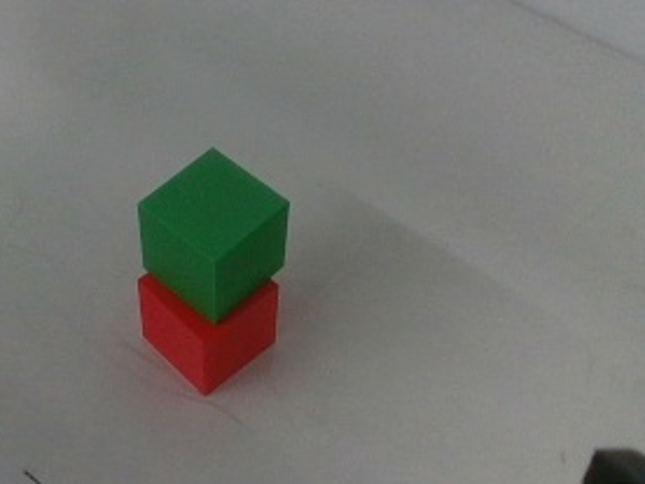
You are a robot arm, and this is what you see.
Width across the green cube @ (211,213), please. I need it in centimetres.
6.9 centimetres.
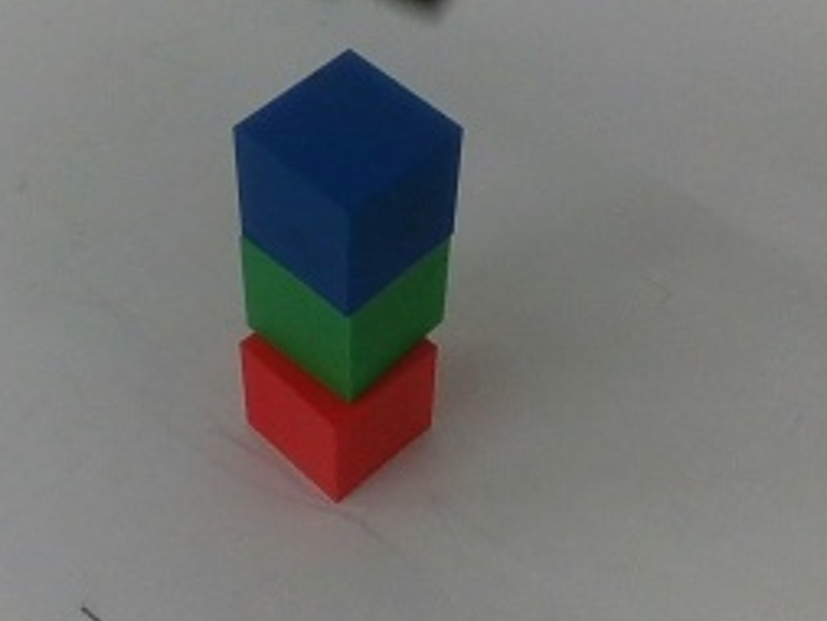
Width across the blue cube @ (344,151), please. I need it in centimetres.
7.0 centimetres.
